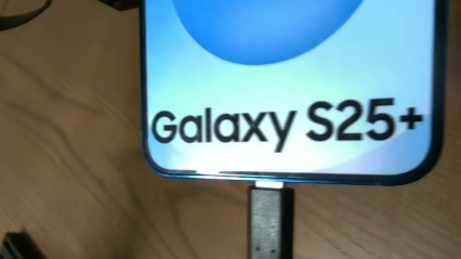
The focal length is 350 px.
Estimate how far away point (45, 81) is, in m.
0.508
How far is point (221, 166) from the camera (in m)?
0.081
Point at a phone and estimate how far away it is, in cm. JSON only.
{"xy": [294, 66], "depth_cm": 7.3}
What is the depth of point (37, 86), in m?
0.523
